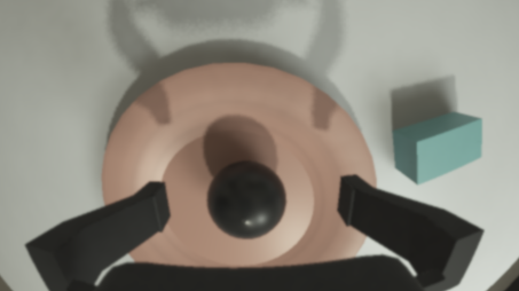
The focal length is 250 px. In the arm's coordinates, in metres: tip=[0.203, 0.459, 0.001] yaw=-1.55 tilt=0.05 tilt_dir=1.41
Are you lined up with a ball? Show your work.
Ball: pixel (246, 200)
Where the gripper would land: (253, 191)
Offset right in the picture: about -0.003 m
Offset up in the picture: about -0.004 m
Picture right, in the arm's axes = (cos(yaw), sin(yaw)) = (cos(-1.55), sin(-1.55)) = (0.021, -1.000)
Picture up, in the arm's axes = (-sin(yaw), cos(yaw)) = (1.000, 0.021)
Move = offset right * picture right + offset up * picture up = -0.003 * (0.021, -1.000) + (-0.004) * (1.000, 0.021) = (-0.004, 0.003) m
New position = tip + move = (0.203, 0.459) + (-0.004, 0.003) = (0.199, 0.462) m
Distance to move = sqrt((-0.004)^2 + 0.003^2) = 0.005 m
Lined up (within 0.02 m)? 0.005 < 0.02, so yes
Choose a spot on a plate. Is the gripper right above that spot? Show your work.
Plate: pixel (223, 132)
Where the gripper would land: (253, 191)
Offset right in the picture: about -0.021 m
Offset up in the picture: about 0.023 m
Picture right, in the arm's axes = (cos(yaw), sin(yaw)) = (cos(-1.55), sin(-1.55)) = (0.021, -1.000)
Picture up, in the arm's axes = (-sin(yaw), cos(yaw)) = (1.000, 0.021)
Move = offset right * picture right + offset up * picture up = -0.021 * (0.021, -1.000) + 0.023 * (1.000, 0.021) = (0.023, 0.021) m
New position = tip + move = (0.203, 0.459) + (0.023, 0.021) = (0.226, 0.480) m
Distance to move = sqrt(0.023^2 + 0.021^2) = 0.031 m
Lined up (within 0.02 m)? 0.031 >= 0.02, so no
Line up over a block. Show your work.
Block: pixel (436, 146)
Where the gripper would land: (253, 191)
Offset right in the picture: about 0.123 m
Offset up in the picture: about 0.015 m
Picture right, in the arm's axes = (cos(yaw), sin(yaw)) = (cos(-1.55), sin(-1.55)) = (0.021, -1.000)
Picture up, in the arm's axes = (-sin(yaw), cos(yaw)) = (1.000, 0.021)
Move = offset right * picture right + offset up * picture up = 0.123 * (0.021, -1.000) + 0.015 * (1.000, 0.021) = (0.018, -0.123) m
New position = tip + move = (0.203, 0.459) + (0.018, -0.123) = (0.221, 0.336) m
Distance to move = sqrt(0.018^2 + (-0.123)^2) = 0.124 m
Lined up to begin with (within 0.02 m)? 0.124 >= 0.02, so no
